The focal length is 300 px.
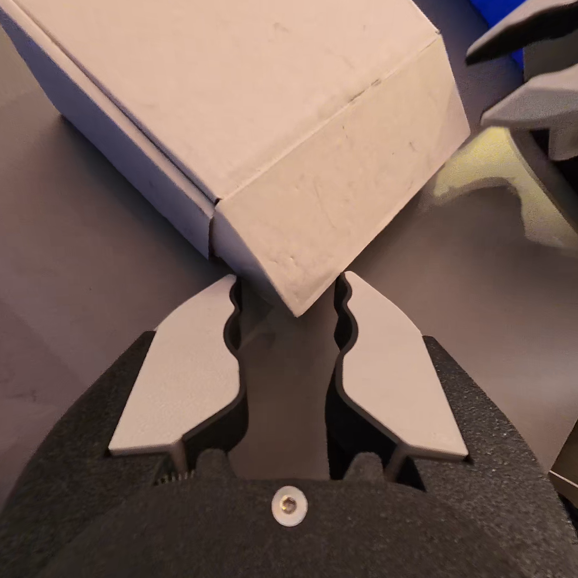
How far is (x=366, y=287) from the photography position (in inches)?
4.54

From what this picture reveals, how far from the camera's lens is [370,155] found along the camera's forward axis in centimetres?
13.1

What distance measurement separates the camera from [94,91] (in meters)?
0.101

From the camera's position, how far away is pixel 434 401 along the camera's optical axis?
71 mm

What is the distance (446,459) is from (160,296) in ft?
0.427

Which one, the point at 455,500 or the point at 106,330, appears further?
the point at 106,330

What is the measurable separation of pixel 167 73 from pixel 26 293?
108mm

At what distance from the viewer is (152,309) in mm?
142

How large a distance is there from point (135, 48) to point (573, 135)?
0.684 feet

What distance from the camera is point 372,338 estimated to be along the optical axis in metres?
0.090

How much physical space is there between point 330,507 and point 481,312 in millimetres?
187

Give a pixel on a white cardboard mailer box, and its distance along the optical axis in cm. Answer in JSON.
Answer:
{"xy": [230, 95], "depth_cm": 11.0}

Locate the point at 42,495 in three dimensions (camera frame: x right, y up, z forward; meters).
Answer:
(-0.044, -0.037, 0.053)

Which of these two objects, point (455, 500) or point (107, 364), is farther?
point (107, 364)

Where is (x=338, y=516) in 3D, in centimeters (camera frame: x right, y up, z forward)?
(0.8, -3.7, 4.7)

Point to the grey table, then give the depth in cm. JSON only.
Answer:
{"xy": [14, 287], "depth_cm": 13.0}

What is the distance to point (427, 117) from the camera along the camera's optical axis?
0.148 metres

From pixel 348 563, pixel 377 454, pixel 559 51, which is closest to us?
pixel 348 563

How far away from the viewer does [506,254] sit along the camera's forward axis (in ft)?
0.681
